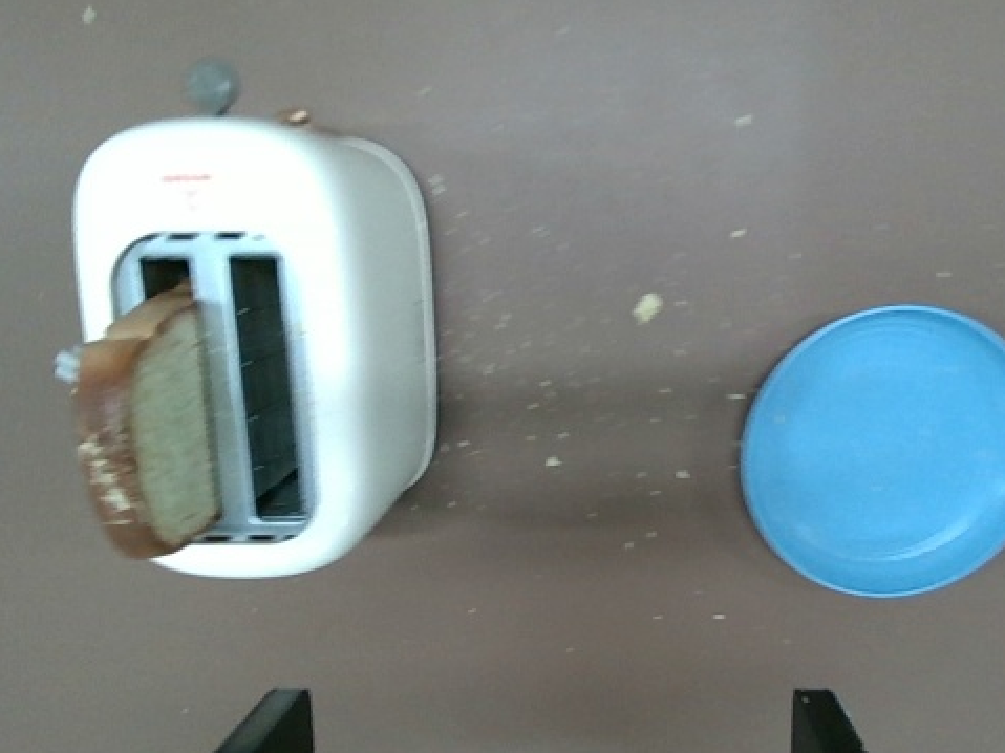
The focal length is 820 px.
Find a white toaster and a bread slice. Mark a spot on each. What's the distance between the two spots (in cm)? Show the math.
White toaster: at (294, 227), depth ≈ 36.7 cm
Bread slice: at (141, 391), depth ≈ 32.9 cm
Difference across the image ≈ 8.9 cm
Depth difference = 36.7 - 32.9 = 3.8 cm
Distance = √(difference across the image² + depth difference²) = √(8.9² + 3.8²) = 9.7 cm
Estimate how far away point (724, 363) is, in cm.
54.3
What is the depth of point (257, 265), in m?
0.387
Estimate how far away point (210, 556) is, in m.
0.399
